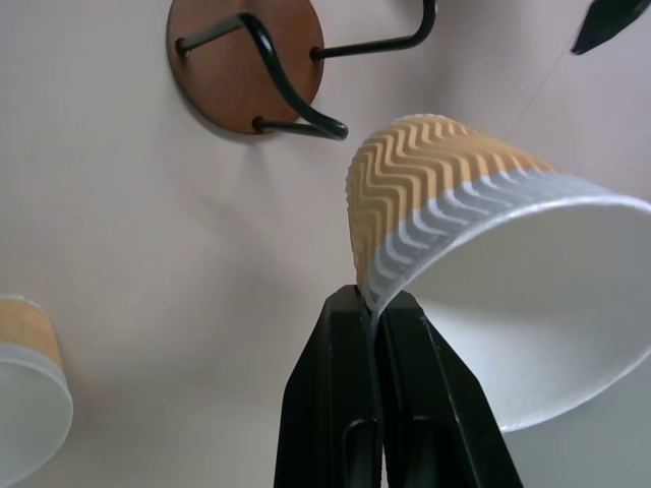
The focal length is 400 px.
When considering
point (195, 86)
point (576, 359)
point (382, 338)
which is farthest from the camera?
point (195, 86)

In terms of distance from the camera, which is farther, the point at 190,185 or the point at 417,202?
the point at 190,185

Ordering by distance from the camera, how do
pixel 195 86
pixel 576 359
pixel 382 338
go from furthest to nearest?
pixel 195 86 → pixel 576 359 → pixel 382 338

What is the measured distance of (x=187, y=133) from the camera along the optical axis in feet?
0.869

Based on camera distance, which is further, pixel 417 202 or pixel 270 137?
pixel 270 137

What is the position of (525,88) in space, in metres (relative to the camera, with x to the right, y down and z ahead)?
(0.206, -0.156, 0.404)

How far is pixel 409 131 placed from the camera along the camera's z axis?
11.2 centimetres

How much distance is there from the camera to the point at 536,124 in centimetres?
43.4

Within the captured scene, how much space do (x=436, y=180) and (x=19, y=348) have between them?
0.215 m

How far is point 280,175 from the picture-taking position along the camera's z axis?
0.303 meters

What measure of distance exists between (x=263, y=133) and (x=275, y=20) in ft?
0.230

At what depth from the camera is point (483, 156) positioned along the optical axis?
0.272ft

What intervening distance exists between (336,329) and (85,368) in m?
0.274

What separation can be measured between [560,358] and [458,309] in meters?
0.029

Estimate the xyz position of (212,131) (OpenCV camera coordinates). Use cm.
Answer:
(-7.4, -7.6, 27.1)

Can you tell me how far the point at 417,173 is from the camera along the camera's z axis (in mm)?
84

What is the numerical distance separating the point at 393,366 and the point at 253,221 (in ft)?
0.816

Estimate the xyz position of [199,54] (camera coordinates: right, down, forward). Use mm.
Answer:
(-72, -113, 238)

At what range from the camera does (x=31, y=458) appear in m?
0.198

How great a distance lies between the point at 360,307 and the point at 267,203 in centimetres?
23.7

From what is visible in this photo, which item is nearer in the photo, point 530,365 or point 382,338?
point 382,338

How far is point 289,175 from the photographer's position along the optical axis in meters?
0.307

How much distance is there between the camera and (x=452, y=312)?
118 mm
